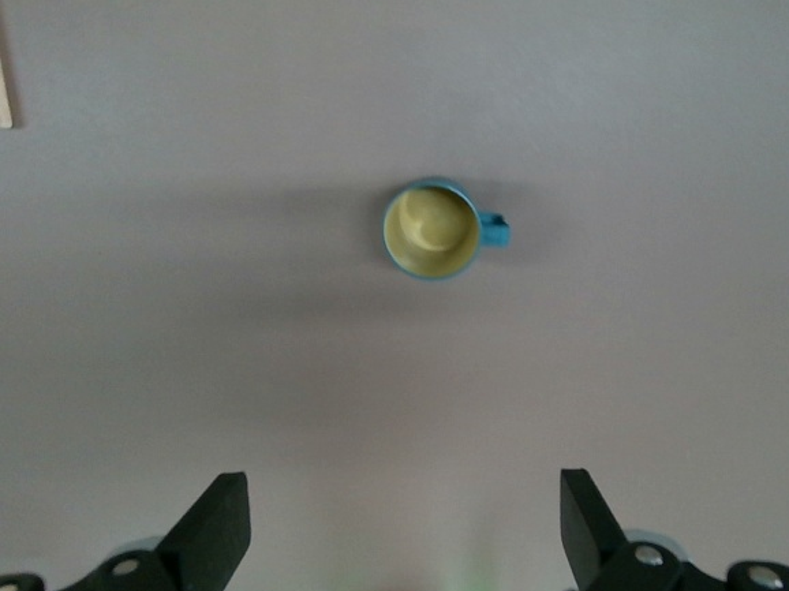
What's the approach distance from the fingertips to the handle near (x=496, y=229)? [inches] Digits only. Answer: 12
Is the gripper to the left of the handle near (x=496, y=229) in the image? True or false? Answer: True.
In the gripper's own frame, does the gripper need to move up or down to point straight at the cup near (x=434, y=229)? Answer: up
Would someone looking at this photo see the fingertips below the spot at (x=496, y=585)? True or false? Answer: False.
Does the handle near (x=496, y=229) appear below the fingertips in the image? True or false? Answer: False.
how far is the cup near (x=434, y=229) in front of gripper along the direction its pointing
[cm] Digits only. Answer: 37
